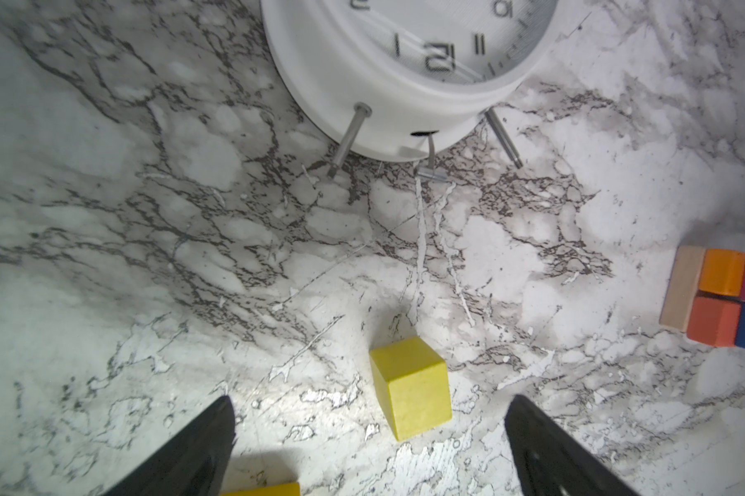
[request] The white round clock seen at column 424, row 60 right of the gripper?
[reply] yes
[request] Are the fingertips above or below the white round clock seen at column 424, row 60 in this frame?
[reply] below
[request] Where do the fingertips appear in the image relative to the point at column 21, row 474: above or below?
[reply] above
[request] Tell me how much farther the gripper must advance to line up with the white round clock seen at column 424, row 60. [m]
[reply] about 0.053 meters
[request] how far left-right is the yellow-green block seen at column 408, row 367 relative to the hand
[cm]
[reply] right by 1.9 centimeters
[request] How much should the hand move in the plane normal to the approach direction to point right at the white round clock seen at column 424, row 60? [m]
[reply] right by 0.021 meters and up by 0.101 meters
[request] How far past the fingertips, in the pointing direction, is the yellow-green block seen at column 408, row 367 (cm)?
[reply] about 3.1 centimeters
